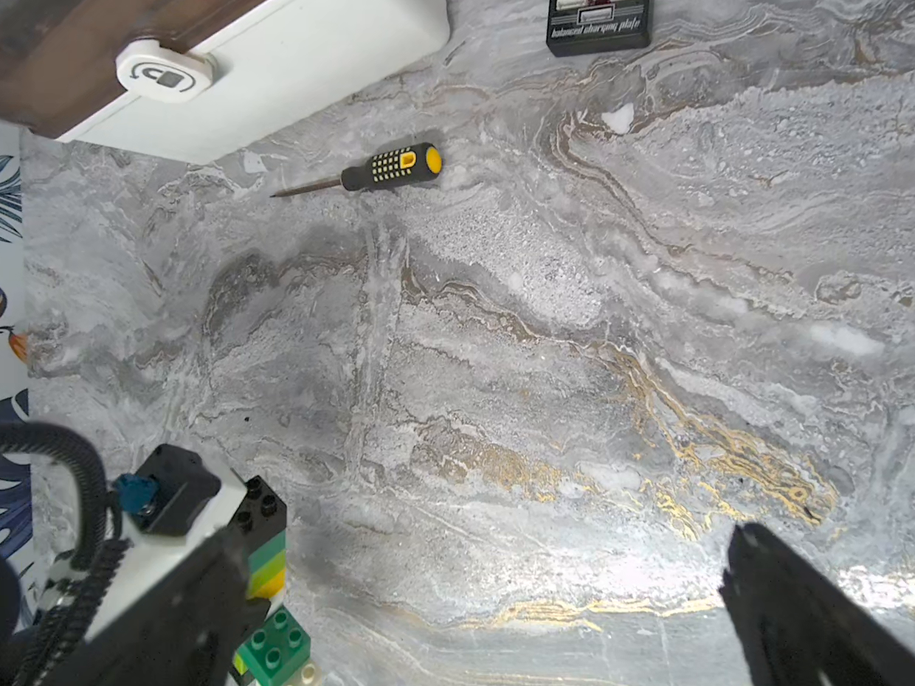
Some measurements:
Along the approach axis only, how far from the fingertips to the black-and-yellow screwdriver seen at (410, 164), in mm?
Approximately 307 mm
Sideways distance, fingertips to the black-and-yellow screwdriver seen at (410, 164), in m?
Left 0.067 m
